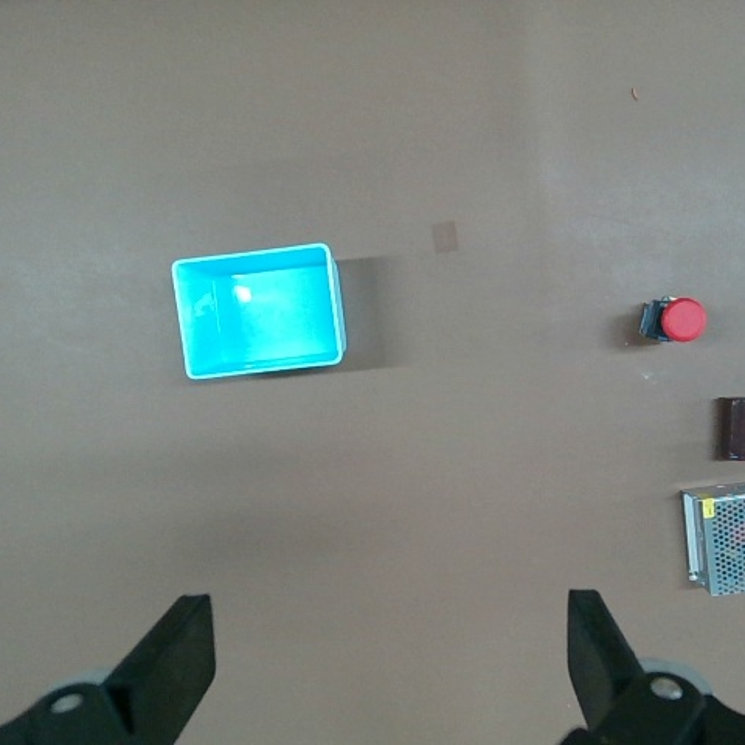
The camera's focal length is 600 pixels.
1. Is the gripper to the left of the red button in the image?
Yes
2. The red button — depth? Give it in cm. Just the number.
52.5
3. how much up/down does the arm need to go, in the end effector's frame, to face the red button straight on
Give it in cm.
8.4 up
